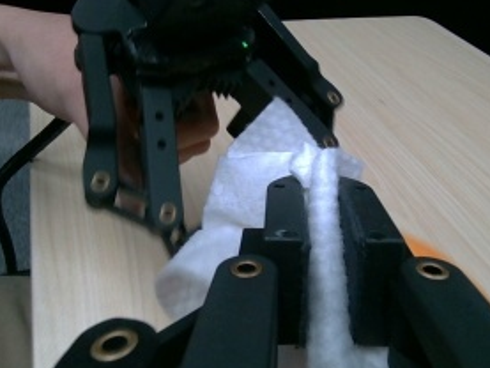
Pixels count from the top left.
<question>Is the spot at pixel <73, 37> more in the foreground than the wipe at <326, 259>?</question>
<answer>No</answer>
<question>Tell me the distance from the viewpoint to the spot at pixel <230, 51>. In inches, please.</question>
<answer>6 inches</answer>
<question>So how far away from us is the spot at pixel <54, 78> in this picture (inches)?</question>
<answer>7 inches</answer>
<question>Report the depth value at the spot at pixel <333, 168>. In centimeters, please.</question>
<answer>11 centimeters</answer>
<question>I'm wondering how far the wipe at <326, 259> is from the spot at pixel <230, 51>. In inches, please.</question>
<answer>4 inches</answer>
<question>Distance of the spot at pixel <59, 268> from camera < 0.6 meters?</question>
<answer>Yes</answer>
